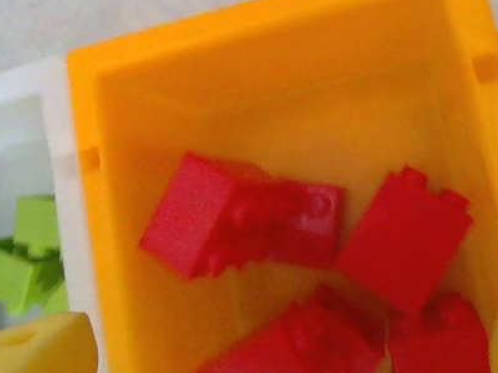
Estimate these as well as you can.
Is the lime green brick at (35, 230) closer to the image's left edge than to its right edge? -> yes
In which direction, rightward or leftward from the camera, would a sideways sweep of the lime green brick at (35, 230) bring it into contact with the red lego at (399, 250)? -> rightward
